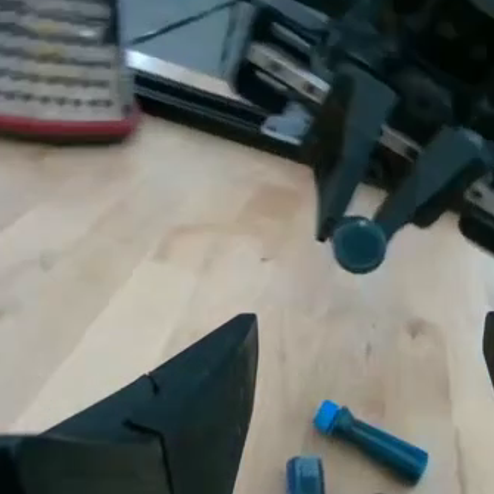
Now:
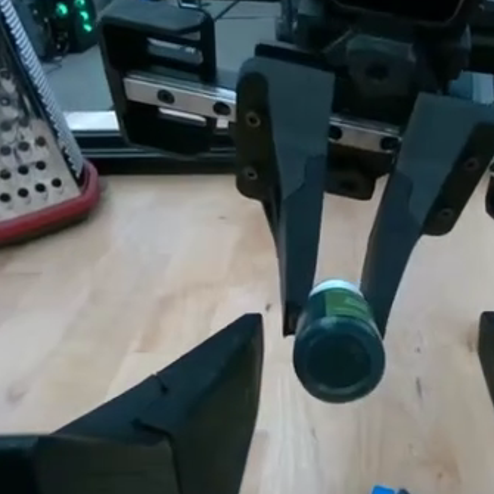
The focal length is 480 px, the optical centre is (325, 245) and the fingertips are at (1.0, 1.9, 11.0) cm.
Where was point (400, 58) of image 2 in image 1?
[440, 99]
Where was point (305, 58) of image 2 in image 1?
[379, 77]
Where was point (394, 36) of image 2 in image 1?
[440, 83]
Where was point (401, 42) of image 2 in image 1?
[444, 89]
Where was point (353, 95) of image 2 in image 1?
[401, 112]
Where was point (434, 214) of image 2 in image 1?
[422, 210]
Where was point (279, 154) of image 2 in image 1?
[347, 132]
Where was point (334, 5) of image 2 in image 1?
[407, 50]
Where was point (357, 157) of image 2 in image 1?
[385, 154]
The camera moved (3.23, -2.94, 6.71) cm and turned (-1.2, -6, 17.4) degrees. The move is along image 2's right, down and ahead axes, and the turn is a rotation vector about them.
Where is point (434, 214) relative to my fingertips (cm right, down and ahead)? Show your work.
Same point in image 1: (422, 210)
Lens distortion: small
With the camera's turn undone = (422, 210) rotated by (1.2, 6, -17.4) degrees = (458, 163)
Parallax in y = 163 - 214 = -51 px
Pixels from centre = 163 - 245 = -82 px
Depth = (focal length * move down - pixels from centre * move ahead) / parallax = (480 * (-2.94) - (-82) * 6.71) / (-51) = (-1411.2 - (-550.22)) / (-51) = -860.98 / (-51) = 16.9 cm
Right of the camera = (x - centre x) * depth / focal length = (434 - 325) * 16.9 / 480 = 3.8 cm
Down from the camera = (y - centre y) * depth / focal length = (214 - 245) * 16.9 / 480 = -1.1 cm
Offset = (right, down, depth) - fingertips = (3.8, -1.1, 16.9) - (1.0, 1.9, 11.0) = (2.8, -3.0, 5.9) cm
Between the fingers? no
